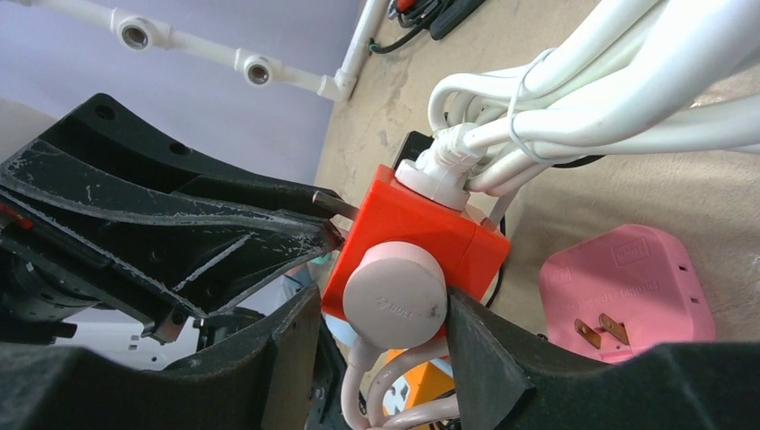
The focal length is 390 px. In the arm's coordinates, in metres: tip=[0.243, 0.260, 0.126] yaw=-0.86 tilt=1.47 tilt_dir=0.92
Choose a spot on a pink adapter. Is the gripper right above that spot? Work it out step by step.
Pink adapter: pixel (624, 300)
Going straight down, the gripper lands at: (561, 319)
Gap right in the image ≈ 0.033 m
Gap up in the image ≈ 0.000 m
Image right, in the arm's axes = (cos(yaw), sin(yaw)) = (cos(-0.86), sin(-0.86)) = (0.652, -0.758)
Image up, in the arm's axes = (-sin(yaw), cos(yaw)) = (0.758, 0.652)
Move = gap right * image right + gap up * image up = 0.033 * (0.652, -0.758) + 0.000 * (0.758, 0.652) = (0.022, -0.025) m
Target = tip + move = (0.243, 0.260) + (0.022, -0.025) = (0.265, 0.235) m
Length of the move = sqrt(0.022^2 + (-0.025)^2) = 0.033 m
Lined up (within 0.02 m)? 0.033 >= 0.02, so no
